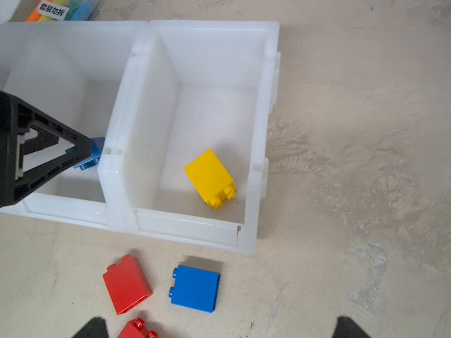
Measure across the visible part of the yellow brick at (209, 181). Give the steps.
Physical size ≈ 3.1 cm
Edge pixels: (197, 190), (226, 170)
Size in the image = √((226 - 197)² + (190 - 170)²) = 35 px
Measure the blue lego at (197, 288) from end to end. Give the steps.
Physical size ≈ 3.9 cm
Edge pixels: (174, 284), (217, 293)
Size in the image = √((217 - 174)² + (293 - 284)²) = 44 px
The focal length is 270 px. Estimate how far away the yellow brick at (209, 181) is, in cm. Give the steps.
Distance = focal length × physical size / size in the image = 270 × 3.1 / 35 = 23.9 cm
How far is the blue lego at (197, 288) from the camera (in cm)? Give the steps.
Distance = focal length × physical size / size in the image = 270 × 3.9 / 44 = 23.9 cm
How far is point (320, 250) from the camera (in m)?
0.249
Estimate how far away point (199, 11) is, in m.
0.352
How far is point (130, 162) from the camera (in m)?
0.228
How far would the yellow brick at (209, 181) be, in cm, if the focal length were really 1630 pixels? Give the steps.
Distance = focal length × physical size / size in the image = 1630 × 3.1 / 35 = 144.4 cm
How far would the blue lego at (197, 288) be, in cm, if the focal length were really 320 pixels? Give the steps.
Distance = focal length × physical size / size in the image = 320 × 3.9 / 44 = 28.4 cm
